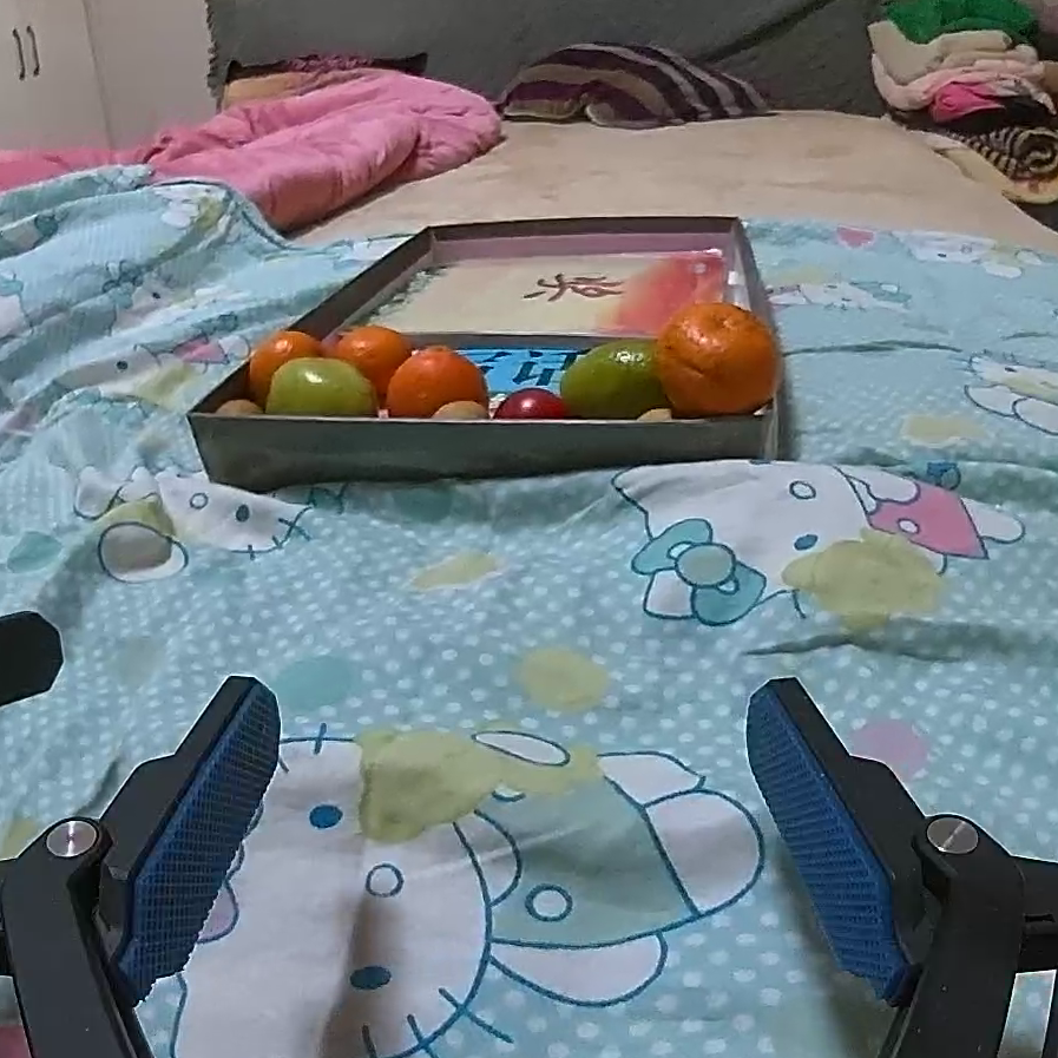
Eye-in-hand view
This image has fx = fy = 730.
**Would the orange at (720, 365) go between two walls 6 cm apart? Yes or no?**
yes

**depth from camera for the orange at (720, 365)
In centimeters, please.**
21.3 cm

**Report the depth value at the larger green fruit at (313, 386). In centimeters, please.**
27.0 cm

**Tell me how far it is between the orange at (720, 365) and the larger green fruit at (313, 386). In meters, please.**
0.151 m

